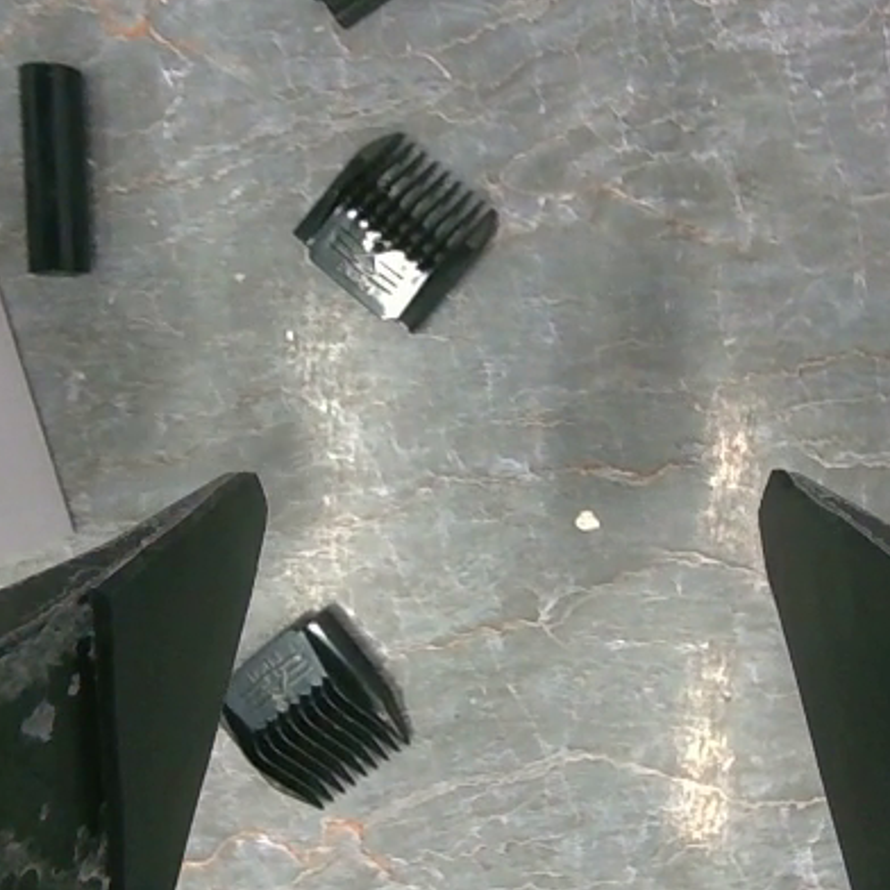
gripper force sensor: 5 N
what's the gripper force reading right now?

The gripper force sensor reads 5 N.

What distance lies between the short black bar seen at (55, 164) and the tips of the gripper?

21.2 cm.

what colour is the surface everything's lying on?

mostly grey

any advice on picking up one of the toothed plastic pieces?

Grip it gently by its solid sides so the thin teeth don't bend or snap.

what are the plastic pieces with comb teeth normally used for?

They clip onto hair clippers to set the cutting length.

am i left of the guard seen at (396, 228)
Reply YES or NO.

NO.

